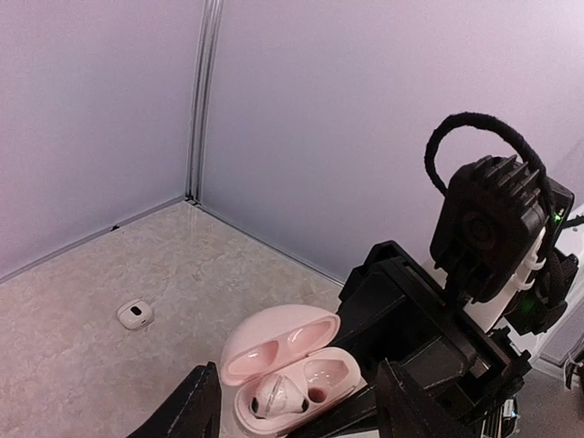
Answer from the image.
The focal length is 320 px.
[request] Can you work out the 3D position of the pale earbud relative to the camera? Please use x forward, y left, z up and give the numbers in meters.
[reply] (0.091, 0.005, -0.056)
